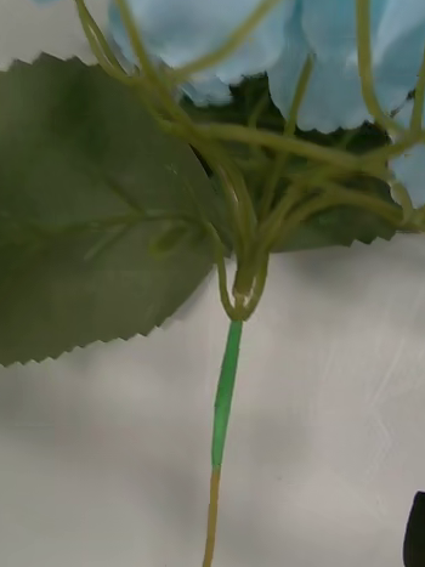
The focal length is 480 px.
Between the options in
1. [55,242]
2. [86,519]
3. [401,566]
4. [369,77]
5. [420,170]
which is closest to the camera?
[369,77]

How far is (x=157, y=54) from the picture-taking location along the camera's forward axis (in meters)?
0.074

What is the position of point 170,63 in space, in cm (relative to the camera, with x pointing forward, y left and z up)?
(7.5, 0.7, 3.5)

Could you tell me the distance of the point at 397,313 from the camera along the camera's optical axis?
0.139 metres

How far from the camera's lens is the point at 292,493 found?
6.39 inches

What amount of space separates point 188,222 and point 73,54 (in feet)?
0.198

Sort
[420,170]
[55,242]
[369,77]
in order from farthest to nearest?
1. [55,242]
2. [420,170]
3. [369,77]

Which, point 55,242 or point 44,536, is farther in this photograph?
point 44,536

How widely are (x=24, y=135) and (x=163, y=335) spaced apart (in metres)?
0.073

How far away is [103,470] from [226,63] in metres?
0.153

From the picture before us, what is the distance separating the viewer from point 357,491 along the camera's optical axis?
0.516 feet

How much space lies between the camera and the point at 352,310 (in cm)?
14.1

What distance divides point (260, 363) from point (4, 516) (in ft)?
0.433

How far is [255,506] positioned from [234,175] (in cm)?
11.8

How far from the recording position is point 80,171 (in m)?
0.132

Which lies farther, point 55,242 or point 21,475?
point 21,475

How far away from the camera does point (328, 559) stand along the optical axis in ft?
0.547

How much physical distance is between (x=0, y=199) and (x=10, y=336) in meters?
0.039

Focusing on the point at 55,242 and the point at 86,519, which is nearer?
the point at 55,242

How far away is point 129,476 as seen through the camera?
0.574 ft

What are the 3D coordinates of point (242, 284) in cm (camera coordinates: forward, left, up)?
(11.2, -0.7, 0.0)

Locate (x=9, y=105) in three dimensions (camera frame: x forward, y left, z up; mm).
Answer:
(119, 52, 46)

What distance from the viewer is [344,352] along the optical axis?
14.5 centimetres
